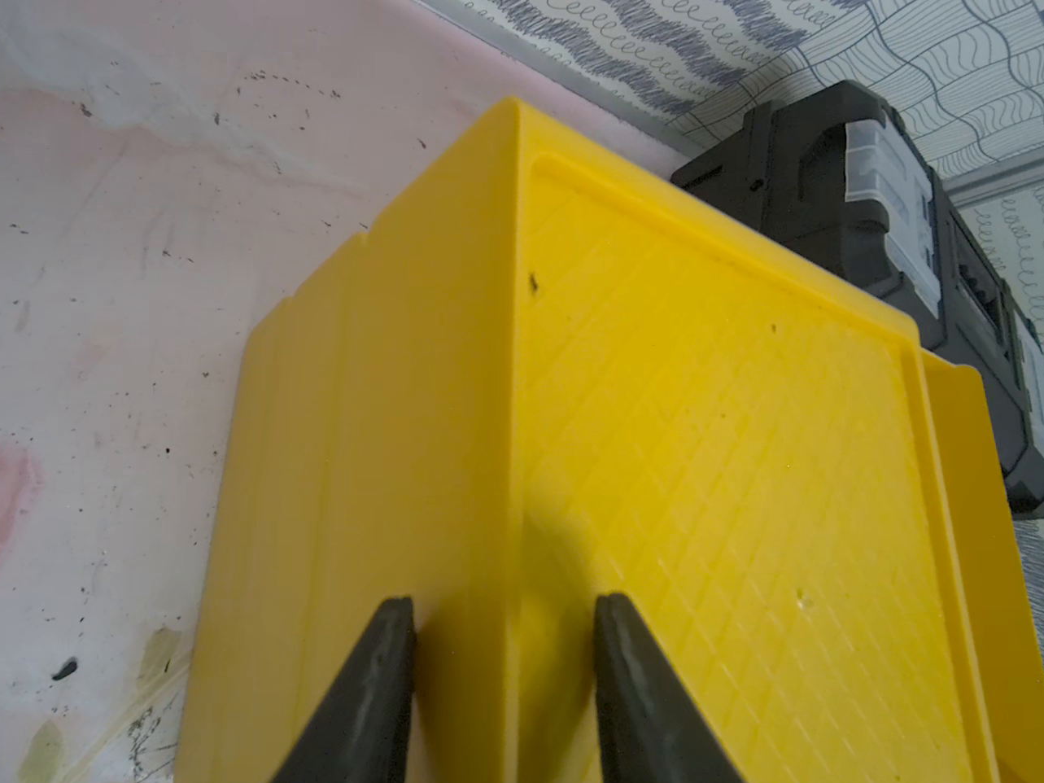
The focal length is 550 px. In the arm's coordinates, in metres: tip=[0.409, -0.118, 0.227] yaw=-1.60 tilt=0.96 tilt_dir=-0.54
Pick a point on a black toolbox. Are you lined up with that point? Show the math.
Black toolbox: at (819, 174)
Going straight down, the gripper lands at: (505, 631)
Gap right in the image ≈ 0.315 m
Gap up in the image ≈ 0.232 m
Image right, in the arm's axes = (cos(yaw), sin(yaw)) = (cos(-1.60), sin(-1.60)) = (-0.029, -1.000)
Image up, in the arm's axes = (-sin(yaw), cos(yaw)) = (1.000, -0.029)
Move = gap right * image right + gap up * image up = 0.315 * (-0.029, -1.000) + 0.232 * (1.000, -0.029) = (0.223, -0.322) m
Goal = tip + move = (0.409, -0.118) + (0.223, -0.322) = (0.632, -0.440) m
Length of the move = sqrt(0.223^2 + (-0.322)^2) = 0.392 m
Lined up (within 0.02 m)? 0.392 >= 0.02, so no
